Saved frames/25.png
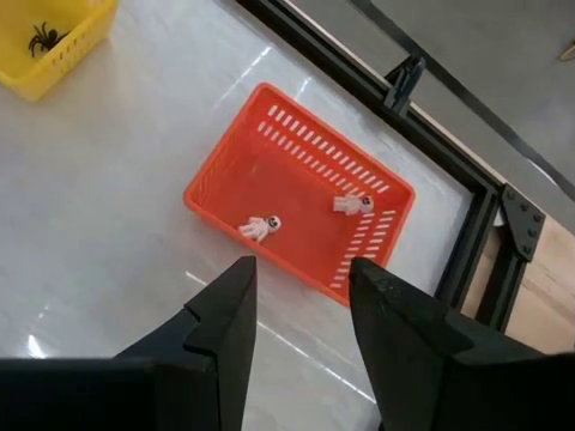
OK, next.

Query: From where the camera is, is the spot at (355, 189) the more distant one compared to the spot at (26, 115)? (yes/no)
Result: yes
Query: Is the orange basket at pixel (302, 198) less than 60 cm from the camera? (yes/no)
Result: yes
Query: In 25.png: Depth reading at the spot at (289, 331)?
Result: about 32.1 cm
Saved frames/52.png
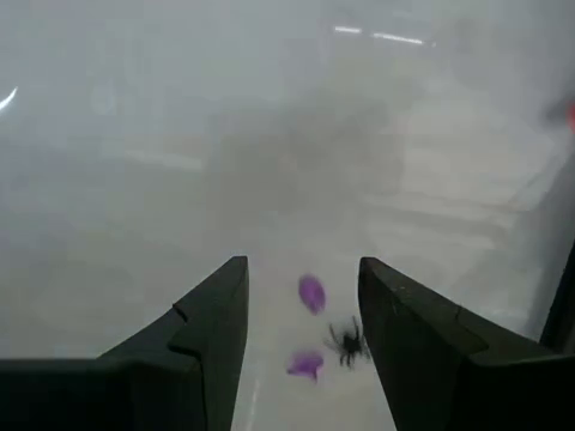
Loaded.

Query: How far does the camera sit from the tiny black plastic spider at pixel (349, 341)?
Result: about 25.6 cm
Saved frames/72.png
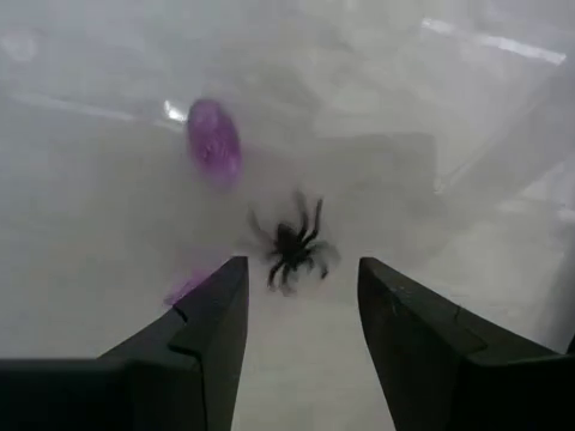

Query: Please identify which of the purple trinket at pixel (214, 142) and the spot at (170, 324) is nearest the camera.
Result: the spot at (170, 324)
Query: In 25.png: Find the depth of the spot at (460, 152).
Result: about 40.4 cm
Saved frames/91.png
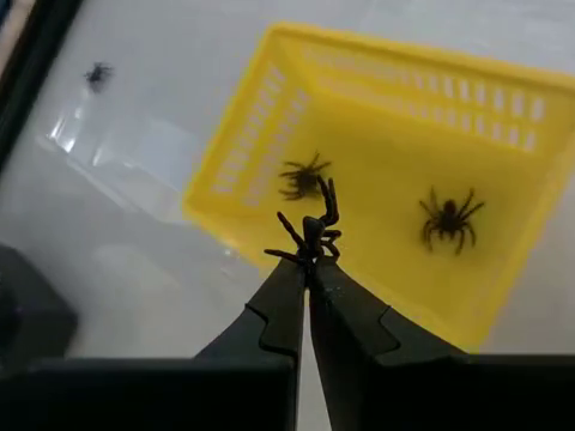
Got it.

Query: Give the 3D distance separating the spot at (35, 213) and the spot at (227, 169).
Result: about 27.8 cm
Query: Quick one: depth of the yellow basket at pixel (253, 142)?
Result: about 22.4 cm
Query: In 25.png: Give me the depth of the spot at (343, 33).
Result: about 147.8 cm
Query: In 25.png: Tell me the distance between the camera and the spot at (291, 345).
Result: about 31.9 cm
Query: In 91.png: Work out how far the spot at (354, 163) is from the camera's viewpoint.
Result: about 22.4 cm
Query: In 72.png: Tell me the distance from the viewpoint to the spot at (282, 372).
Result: about 15.4 cm
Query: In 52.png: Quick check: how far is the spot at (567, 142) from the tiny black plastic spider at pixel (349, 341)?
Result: about 17.0 cm
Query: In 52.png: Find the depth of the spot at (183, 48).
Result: about 20.2 cm
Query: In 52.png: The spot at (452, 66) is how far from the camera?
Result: about 21.0 cm
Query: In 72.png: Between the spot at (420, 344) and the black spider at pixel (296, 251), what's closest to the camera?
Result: the spot at (420, 344)
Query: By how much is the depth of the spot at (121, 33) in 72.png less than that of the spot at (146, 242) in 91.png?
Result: 18.7 cm
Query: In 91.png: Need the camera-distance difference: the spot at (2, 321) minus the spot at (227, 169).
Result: about 14.9 cm
